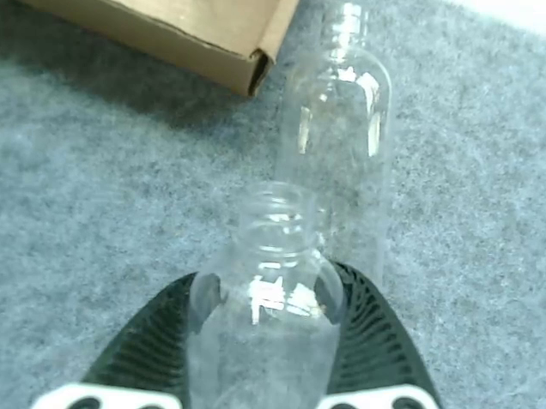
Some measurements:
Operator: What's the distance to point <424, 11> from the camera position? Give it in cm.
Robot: About 16.2 centimetres.
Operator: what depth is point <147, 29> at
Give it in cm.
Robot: About 11.8 centimetres.
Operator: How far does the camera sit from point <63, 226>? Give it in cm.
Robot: About 14.8 centimetres.
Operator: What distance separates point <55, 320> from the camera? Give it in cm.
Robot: About 14.9 centimetres.
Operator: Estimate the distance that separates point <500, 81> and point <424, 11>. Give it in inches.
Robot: About 1.8 inches.
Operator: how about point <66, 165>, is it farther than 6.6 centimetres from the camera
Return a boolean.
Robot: True
